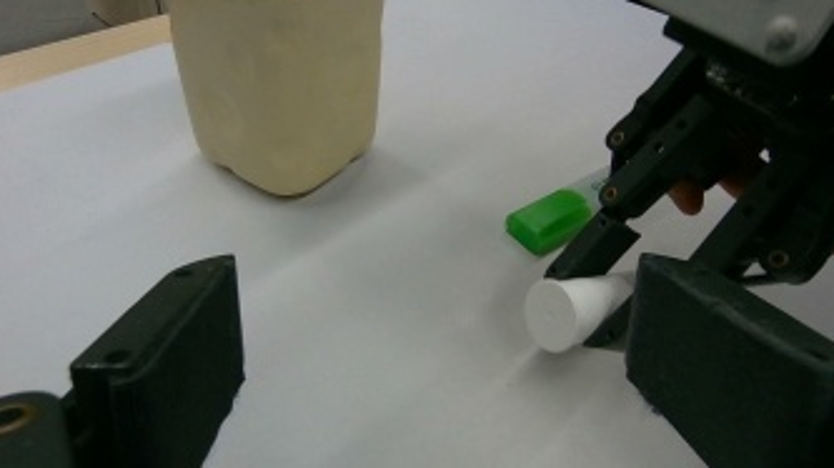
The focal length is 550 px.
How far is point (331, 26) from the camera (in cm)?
24.4
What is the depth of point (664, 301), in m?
0.083
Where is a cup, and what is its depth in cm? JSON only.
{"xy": [274, 11], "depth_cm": 22.8}
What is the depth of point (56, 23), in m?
1.898
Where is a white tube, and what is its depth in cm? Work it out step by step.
Position in the image: (572, 304)
Edge pixels: (577, 279), (582, 341)
Size in pixels = √((582 - 577)² + (341 - 279)²) = 62 px
Physical size ≈ 2.3 cm
Distance = focal length · physical size / size in pixels = 550 · 2.3 / 62 = 20.4 cm
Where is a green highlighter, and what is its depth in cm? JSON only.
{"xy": [542, 226], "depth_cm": 28.0}
